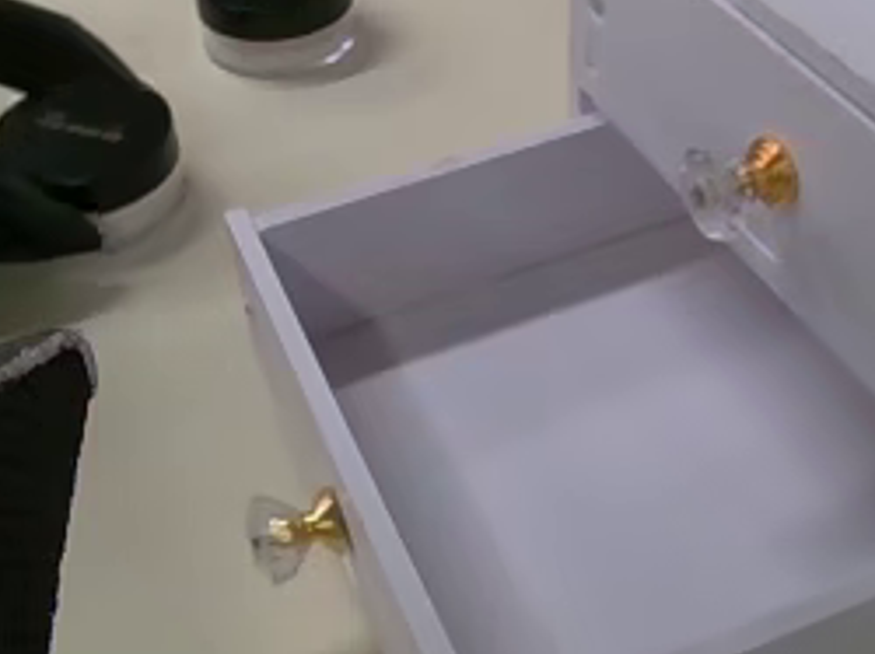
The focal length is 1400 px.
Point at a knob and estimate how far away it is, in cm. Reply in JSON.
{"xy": [764, 173], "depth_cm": 25.2}
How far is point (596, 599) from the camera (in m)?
0.29
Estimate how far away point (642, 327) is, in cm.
33.4
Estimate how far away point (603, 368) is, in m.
0.33
